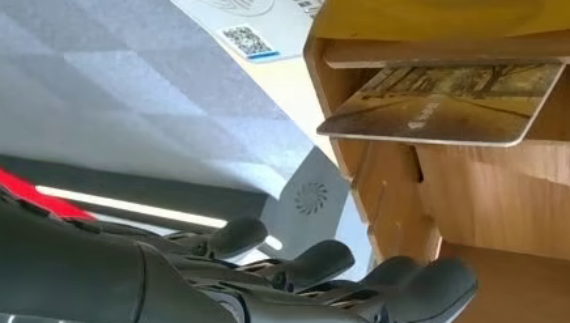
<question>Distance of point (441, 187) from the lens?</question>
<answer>Somewhere near 10.4 in.</answer>
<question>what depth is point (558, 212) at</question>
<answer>9.3 in from the camera.</answer>
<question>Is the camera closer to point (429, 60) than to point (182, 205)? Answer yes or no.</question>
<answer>Yes.</answer>
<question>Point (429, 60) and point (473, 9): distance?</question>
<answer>I get 0.8 in.</answer>
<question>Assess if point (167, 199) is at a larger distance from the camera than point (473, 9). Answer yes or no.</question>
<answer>Yes.</answer>
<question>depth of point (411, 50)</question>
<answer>6.7 in or so.</answer>
